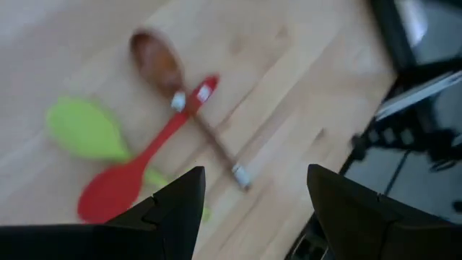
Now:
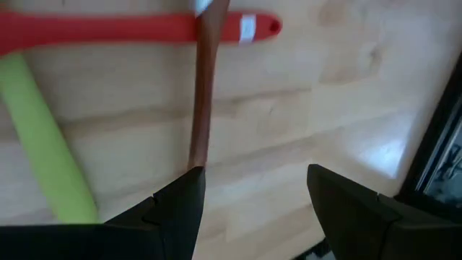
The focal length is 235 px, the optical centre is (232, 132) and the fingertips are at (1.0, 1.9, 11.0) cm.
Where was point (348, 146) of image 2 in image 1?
[323, 81]
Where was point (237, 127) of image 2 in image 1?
[236, 129]
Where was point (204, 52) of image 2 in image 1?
[195, 115]
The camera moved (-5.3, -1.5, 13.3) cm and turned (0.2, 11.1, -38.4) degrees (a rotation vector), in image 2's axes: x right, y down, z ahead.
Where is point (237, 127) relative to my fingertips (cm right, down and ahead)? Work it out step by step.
In image 1: (236, 129)
Lens distortion: small
Corrected for the turn = (236, 129) rotated by (-0.2, -11.1, 38.4) degrees = (194, 118)
Disparity in x = 194 - 237 = -43 px
Pixels from centre = 194 - 232 = -38 px
Depth = (focal length · move right - pixels from centre · move ahead) / disparity = (235 · (-5.3) - (-38) · 13.3) / (-43) = (-1245.5 - (-505.4)) / (-43) = -740.1 / (-43) = 17.2 cm
Right of the camera = (x - centre x) · depth / focal length = (237 - 232) · 17.2 / 235 = 0.4 cm
Down from the camera = (y - centre y) · depth / focal length = (127 - 132) · 17.2 / 235 = -0.4 cm
From the fingertips = (right, down, depth) - fingertips = (0.4, -0.4, 17.2) - (1.0, 1.9, 11.0) = (-0.6, -2.3, 6.2) cm
Would the fingertips close on that exact spot? no
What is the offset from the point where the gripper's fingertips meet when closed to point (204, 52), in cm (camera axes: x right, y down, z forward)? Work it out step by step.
In image 1: (195, 115)
Lens distortion: small
Corrected for the turn = (195, 115) rotated by (-0.2, -11.1, 38.4) degrees = (169, 80)
Disparity in x = 169 - 204 = -35 px
Pixels from centre = 169 - 232 = -63 px
Depth = (focal length · move right - pixels from centre · move ahead) / disparity = (235 · (-5.3) - (-63) · 13.3) / (-35) = (-1245.5 - (-837.9)) / (-35) = -407.6 / (-35) = 11.6 cm
Right of the camera = (x - centre x) · depth / focal length = (204 - 232) · 11.6 / 235 = -1.4 cm
Down from the camera = (y - centre y) · depth / focal length = (52 - 132) · 11.6 / 235 = -3.9 cm
From the fingertips = (right, down, depth) - fingertips = (-1.4, -3.9, 11.6) - (1.0, 1.9, 11.0) = (-2.4, -5.8, 0.6) cm
Would the fingertips close on that exact spot? no
